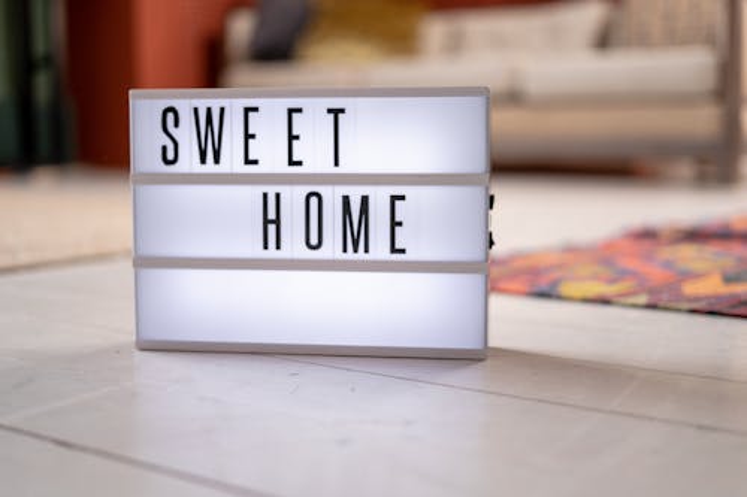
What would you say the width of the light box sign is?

11.6 inches

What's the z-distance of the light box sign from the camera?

46.0 inches

